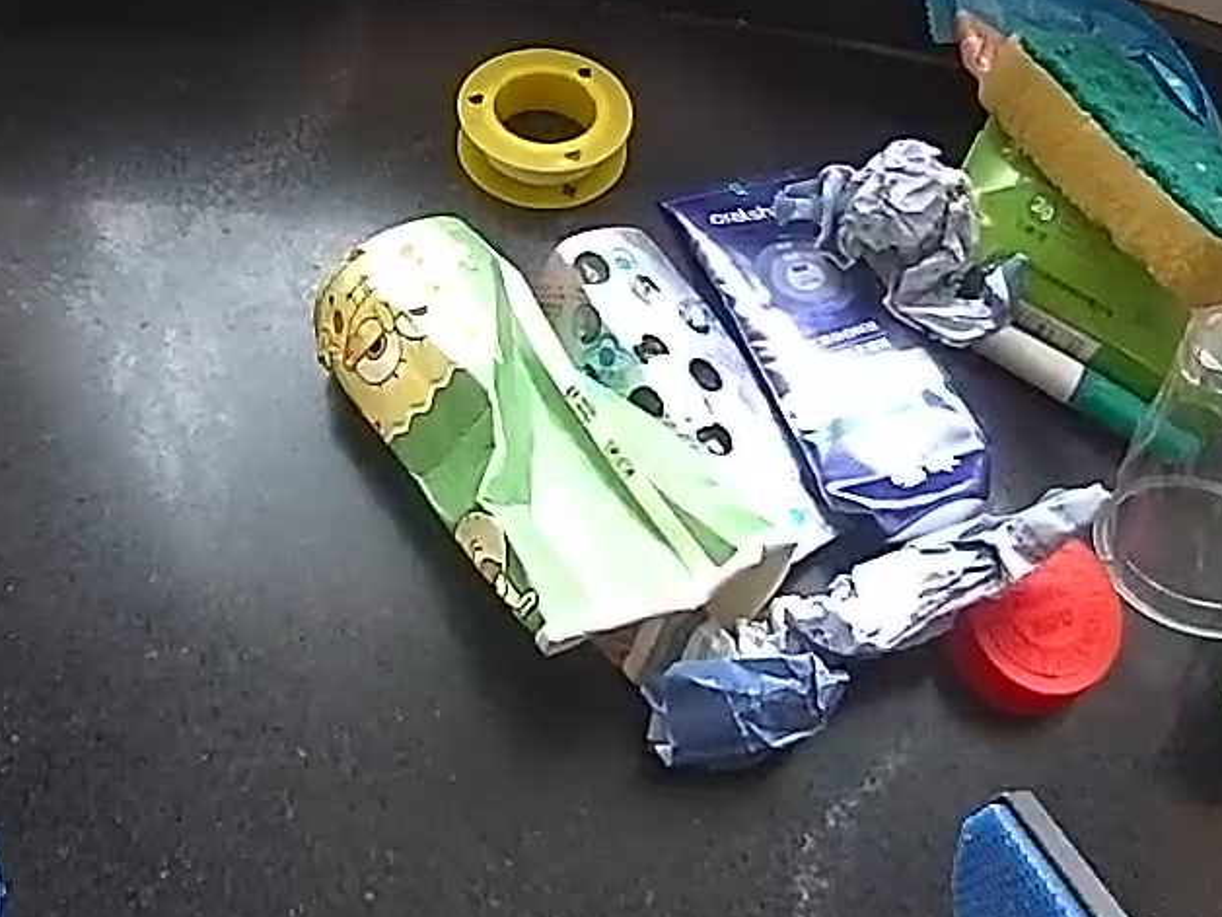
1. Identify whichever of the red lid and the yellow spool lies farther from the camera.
I think the yellow spool.
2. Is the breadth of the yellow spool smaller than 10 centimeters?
yes
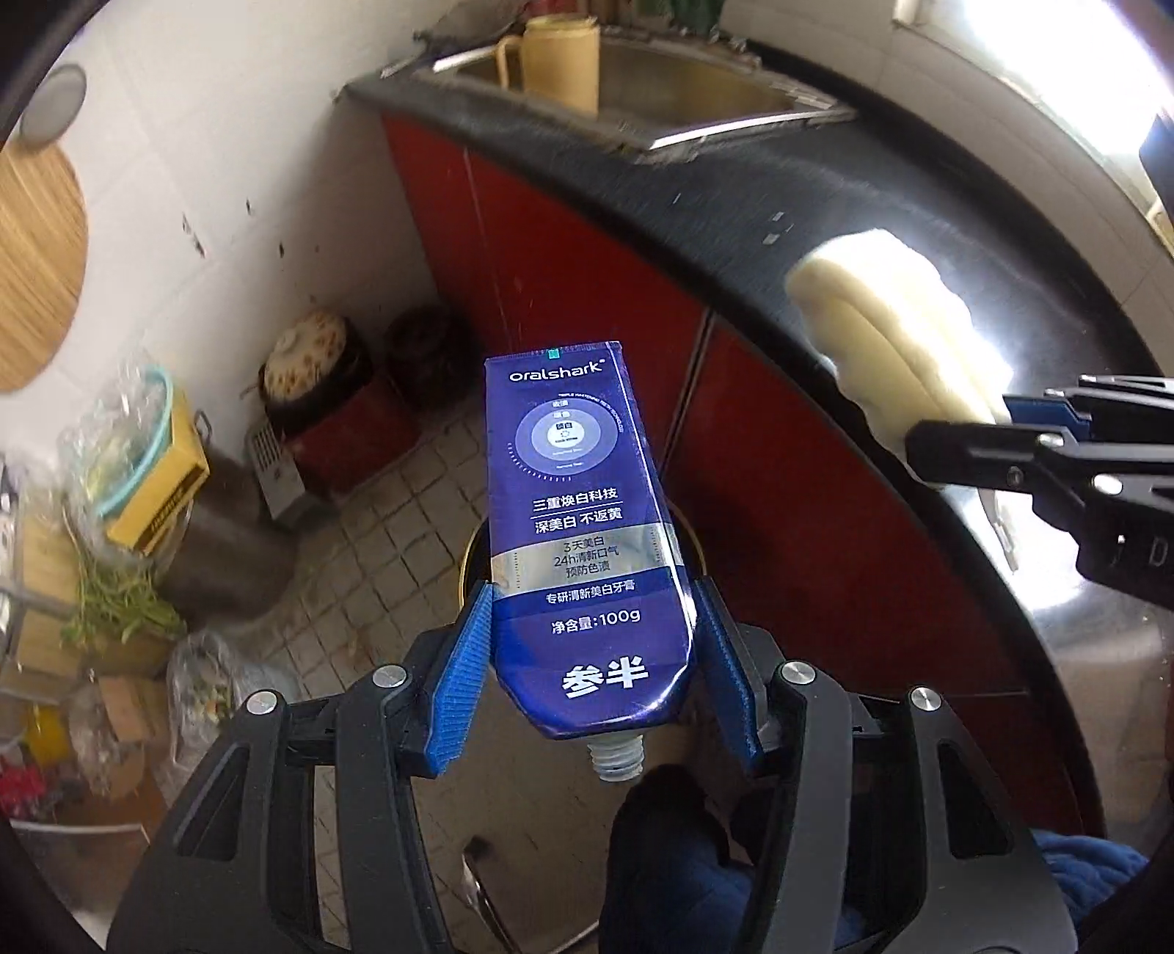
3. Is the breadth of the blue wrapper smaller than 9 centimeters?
yes
